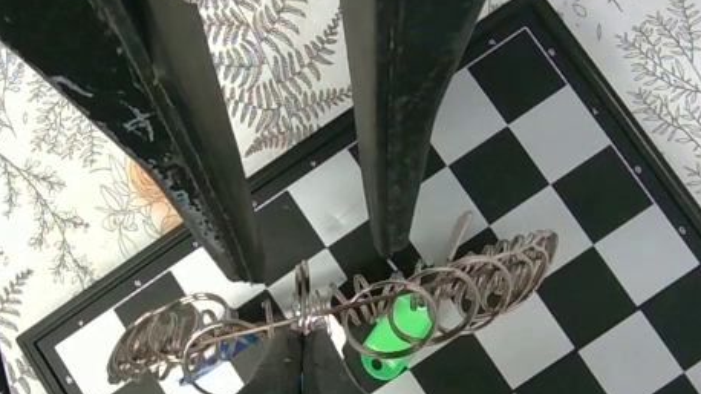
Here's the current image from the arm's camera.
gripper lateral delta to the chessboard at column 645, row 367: right by 16.1 cm
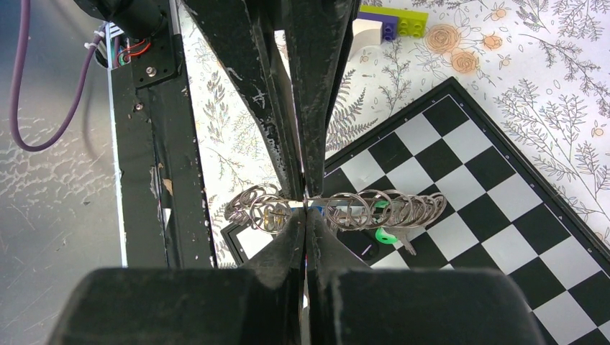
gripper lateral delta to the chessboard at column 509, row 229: right by 19.6 cm
